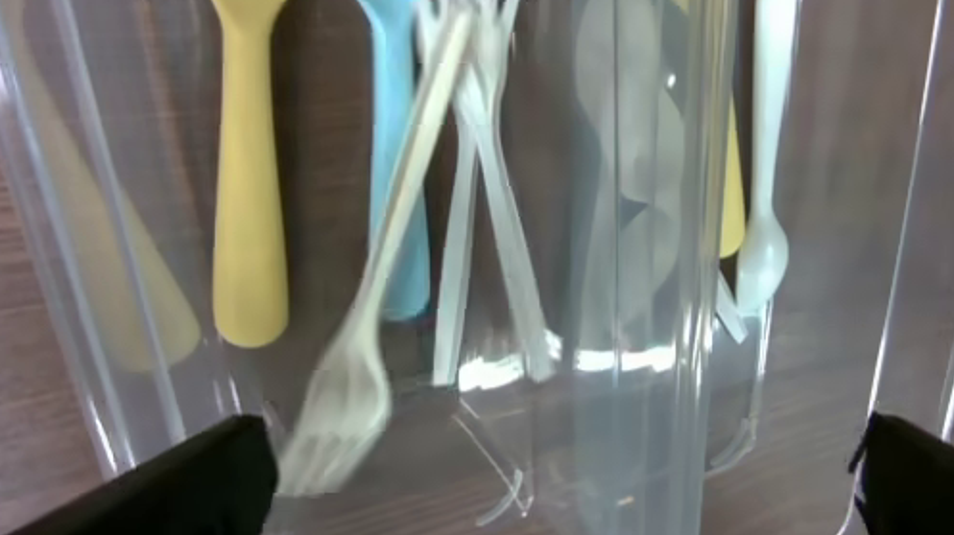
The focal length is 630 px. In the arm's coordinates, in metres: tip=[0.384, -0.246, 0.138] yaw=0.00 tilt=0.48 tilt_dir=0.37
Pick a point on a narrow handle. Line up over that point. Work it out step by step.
Narrow handle: at (248, 255)
Going straight down, the gripper lands at: (389, 214)
Offset right in the image ≈ -0.046 m
Offset up in the image ≈ -0.007 m
Image right, in the arm's axes = (cos(yaw), sin(yaw)) = (cos(0.00), sin(0.00)) = (1.000, 0.000)
Image up, in the arm's axes = (-sin(yaw), cos(yaw)) = (0.000, 1.000)
Move = offset right × image right + offset up × image up = -0.046 × (1.000, 0.000) + (-0.007) × (0.000, 1.000) = (-0.046, -0.007) m
Target = tip + move = (0.384, -0.246) + (-0.046, -0.007) = (0.338, -0.253) m
Length of the move = √((-0.046)² + (-0.007)²) = 0.047 m
Lined up before moving (within 0.02 m)? 0.047 ≥ 0.02, so no
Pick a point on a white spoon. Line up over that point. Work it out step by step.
White spoon: at (764, 250)
Going straight down, the gripper lands at: (389, 214)
Offset right in the image ≈ 0.178 m
Offset up in the image ≈ -0.037 m
Image right, in the arm's axes = (cos(yaw), sin(yaw)) = (cos(0.00), sin(0.00)) = (1.000, 0.000)
Image up, in the arm's axes = (-sin(yaw), cos(yaw)) = (0.000, 1.000)
Move = offset right × image right + offset up × image up = 0.178 × (1.000, 0.000) + (-0.037) × (0.000, 1.000) = (0.178, -0.037) m
Target = tip + move = (0.384, -0.246) + (0.178, -0.037) = (0.562, -0.283) m
Length of the move = √(0.178² + (-0.037)²) = 0.182 m
Lined up before moving (within 0.02 m)? 0.182 ≥ 0.02, so no
